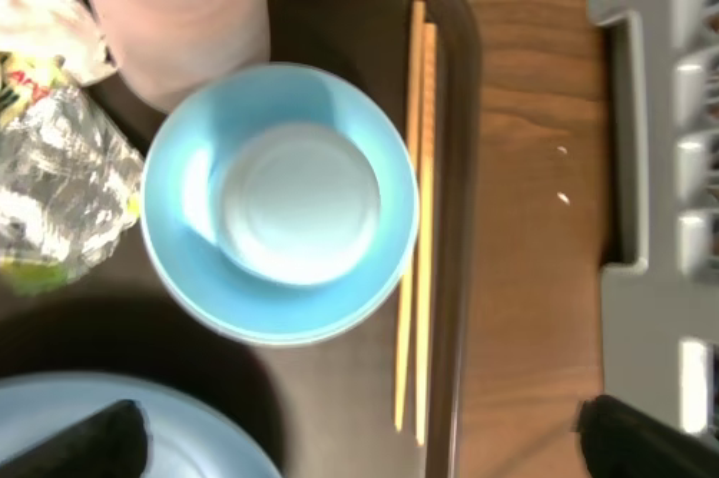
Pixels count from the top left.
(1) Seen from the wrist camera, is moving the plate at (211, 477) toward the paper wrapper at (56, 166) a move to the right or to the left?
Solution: left
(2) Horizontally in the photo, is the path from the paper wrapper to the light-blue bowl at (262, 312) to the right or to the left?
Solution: right
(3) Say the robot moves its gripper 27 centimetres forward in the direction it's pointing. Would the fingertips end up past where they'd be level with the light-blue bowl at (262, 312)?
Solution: yes
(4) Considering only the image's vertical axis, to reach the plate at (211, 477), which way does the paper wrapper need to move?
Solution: down
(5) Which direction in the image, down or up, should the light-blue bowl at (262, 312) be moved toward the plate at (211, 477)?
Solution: down
